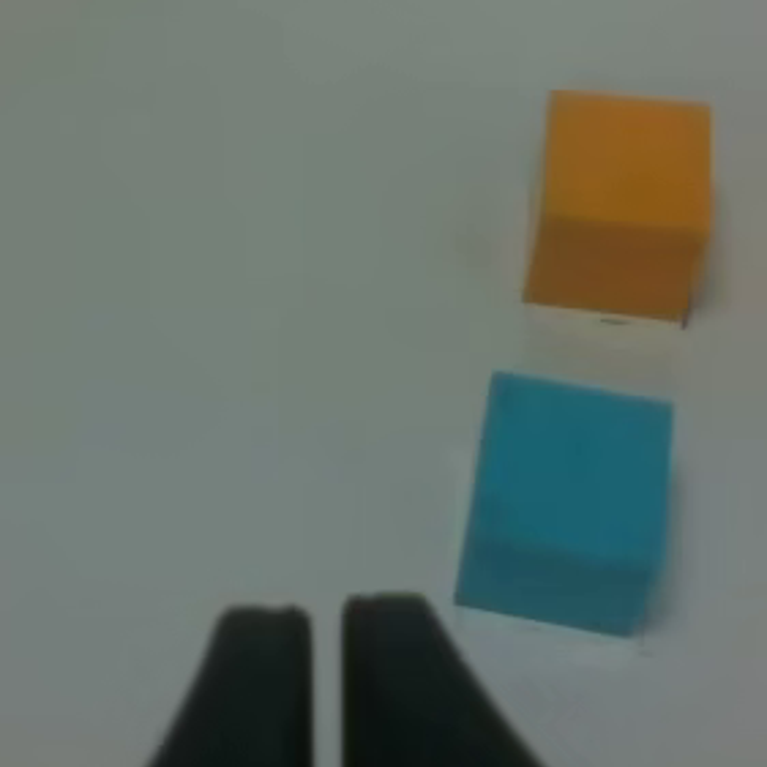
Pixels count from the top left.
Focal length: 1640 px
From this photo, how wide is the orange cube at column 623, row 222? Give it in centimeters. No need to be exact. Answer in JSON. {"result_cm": 4}
